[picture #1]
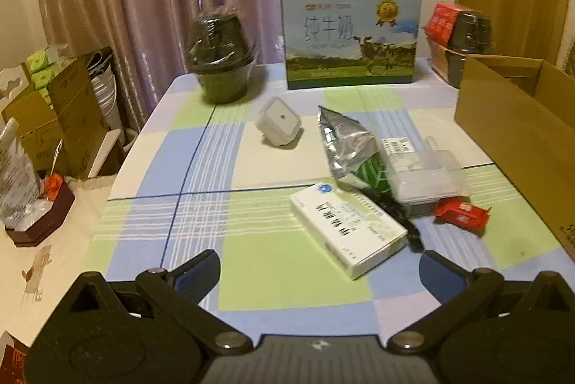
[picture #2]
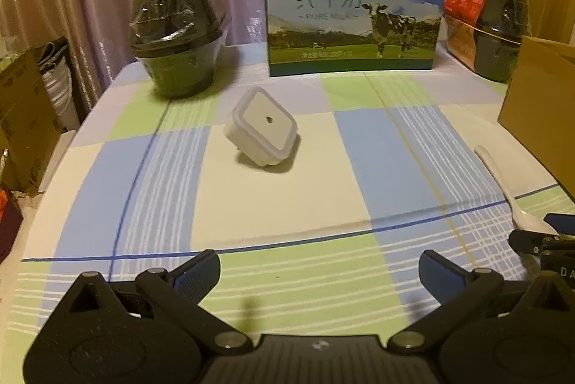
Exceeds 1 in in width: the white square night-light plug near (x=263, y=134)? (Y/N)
Y
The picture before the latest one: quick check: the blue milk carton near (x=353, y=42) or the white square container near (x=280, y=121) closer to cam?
the white square container
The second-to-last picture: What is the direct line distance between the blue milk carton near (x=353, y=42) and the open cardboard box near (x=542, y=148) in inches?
15.6 in
